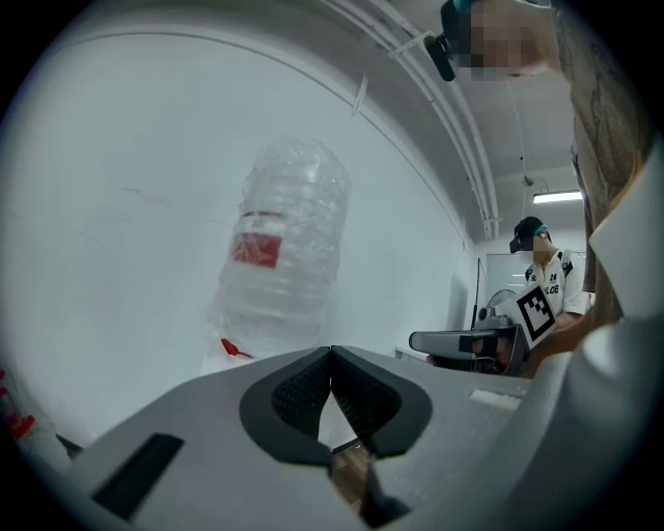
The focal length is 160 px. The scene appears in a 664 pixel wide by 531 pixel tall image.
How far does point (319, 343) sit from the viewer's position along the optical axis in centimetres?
59.8

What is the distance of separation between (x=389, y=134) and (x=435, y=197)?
846 mm

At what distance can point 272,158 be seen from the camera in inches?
10.77

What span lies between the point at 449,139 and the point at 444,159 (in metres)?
0.32

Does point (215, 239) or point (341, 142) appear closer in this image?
point (215, 239)

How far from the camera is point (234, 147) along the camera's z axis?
42.4 cm

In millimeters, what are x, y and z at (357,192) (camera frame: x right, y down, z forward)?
(131, -367, 755)

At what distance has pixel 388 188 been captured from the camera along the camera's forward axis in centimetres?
92.2

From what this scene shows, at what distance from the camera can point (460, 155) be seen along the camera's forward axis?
1318 millimetres

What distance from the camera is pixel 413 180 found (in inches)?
45.41

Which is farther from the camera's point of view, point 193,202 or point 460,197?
point 460,197

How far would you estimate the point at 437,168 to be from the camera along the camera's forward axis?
5.188 feet

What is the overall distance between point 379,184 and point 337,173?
0.67 meters

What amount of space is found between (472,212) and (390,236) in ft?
9.02

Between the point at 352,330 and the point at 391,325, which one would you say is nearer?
the point at 352,330

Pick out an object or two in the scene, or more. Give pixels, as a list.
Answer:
- ceiling lamp (557, 196)
- evenly lit wall (126, 208)

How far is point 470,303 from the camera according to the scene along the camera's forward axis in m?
2.62

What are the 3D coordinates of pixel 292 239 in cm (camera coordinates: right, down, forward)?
(-7.2, -4.6, 27.9)
